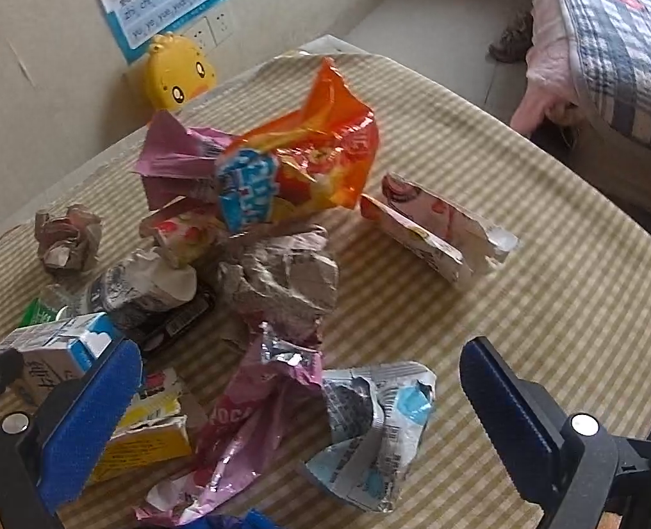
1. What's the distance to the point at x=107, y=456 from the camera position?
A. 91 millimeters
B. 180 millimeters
B
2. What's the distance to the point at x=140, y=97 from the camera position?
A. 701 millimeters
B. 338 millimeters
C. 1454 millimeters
A
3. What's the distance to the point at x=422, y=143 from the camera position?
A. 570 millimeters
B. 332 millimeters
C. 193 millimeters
B
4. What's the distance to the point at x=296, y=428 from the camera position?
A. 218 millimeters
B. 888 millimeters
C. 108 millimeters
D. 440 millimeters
A
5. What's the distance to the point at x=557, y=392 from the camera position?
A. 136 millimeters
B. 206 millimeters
B
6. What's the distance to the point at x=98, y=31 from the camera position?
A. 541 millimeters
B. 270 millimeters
A
